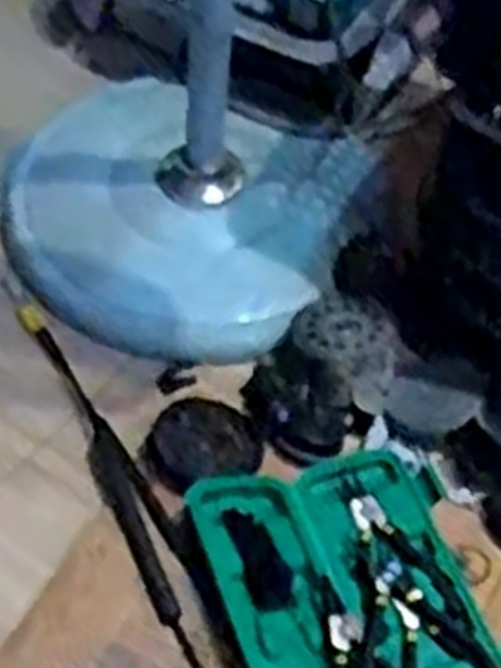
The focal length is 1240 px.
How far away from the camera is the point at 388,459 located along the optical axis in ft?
3.702

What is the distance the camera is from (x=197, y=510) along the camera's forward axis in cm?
103.4

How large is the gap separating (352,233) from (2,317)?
1.188 feet

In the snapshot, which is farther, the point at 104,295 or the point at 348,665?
the point at 104,295

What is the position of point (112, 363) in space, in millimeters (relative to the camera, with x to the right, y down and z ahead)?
(-133, 29, 1199)

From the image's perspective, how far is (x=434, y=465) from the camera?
3.699ft

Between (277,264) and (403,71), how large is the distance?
1.189ft

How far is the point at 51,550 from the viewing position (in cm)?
103.1

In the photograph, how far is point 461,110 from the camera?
1.116 m

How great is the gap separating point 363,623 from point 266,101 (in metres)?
0.609

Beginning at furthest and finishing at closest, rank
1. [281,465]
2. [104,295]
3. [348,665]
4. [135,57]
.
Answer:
[135,57] → [104,295] → [281,465] → [348,665]

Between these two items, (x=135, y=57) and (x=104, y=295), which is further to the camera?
(x=135, y=57)

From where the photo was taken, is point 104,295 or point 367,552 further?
point 104,295

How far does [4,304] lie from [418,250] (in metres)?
0.409

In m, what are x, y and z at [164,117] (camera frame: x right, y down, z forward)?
(-0.090, -0.224, 1.346)

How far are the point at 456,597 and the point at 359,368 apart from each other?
0.768 feet

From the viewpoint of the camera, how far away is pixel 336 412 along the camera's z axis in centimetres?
115.0

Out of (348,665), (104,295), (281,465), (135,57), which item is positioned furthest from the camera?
(135,57)

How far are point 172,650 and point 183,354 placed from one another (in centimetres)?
33.4

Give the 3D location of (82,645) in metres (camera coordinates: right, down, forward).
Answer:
(-0.137, 0.252, 0.988)

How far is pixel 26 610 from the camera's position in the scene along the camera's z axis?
1.002 metres

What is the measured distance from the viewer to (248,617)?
0.995m

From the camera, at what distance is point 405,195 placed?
4.072 ft
